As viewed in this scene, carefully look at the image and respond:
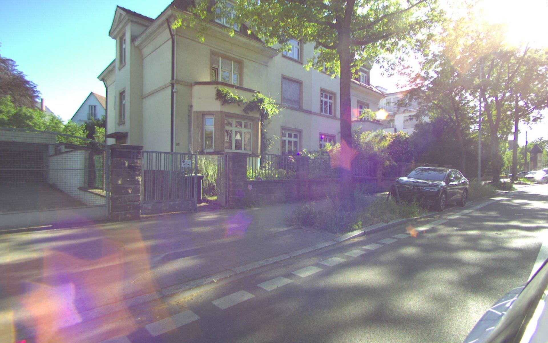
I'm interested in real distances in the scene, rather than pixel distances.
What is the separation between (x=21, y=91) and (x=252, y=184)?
41841mm

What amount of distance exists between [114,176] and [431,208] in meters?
10.8

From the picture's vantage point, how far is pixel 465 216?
9174 millimetres

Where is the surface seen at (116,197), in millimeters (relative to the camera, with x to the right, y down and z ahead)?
(-3717, 680, 6846)

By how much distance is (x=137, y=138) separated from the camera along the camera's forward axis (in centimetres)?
1606

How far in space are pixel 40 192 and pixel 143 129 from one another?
18.5 feet

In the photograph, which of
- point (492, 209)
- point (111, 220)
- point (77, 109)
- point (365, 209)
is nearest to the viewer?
point (111, 220)

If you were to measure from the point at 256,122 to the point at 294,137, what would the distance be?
4.75 meters

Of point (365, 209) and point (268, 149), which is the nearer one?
point (365, 209)

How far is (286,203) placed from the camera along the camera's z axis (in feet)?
34.3

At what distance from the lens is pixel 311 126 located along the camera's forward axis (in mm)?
19889

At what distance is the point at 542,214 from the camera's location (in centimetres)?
951

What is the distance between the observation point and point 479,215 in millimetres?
9656

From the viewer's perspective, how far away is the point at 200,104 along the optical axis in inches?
527

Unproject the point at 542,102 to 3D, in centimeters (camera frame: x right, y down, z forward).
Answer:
(2839, -663, 2956)

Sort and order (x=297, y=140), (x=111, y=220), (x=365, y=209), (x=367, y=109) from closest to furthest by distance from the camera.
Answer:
(x=111, y=220), (x=365, y=209), (x=297, y=140), (x=367, y=109)

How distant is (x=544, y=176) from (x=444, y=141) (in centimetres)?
1716

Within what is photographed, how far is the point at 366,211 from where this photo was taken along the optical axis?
800 centimetres

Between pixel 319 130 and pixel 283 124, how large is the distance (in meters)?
3.75

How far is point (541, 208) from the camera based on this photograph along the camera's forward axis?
440 inches

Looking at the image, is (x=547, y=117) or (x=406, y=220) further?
(x=547, y=117)

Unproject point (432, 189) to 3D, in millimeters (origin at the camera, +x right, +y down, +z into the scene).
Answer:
(5990, 772, 10442)

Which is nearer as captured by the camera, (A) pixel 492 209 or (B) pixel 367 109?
(A) pixel 492 209
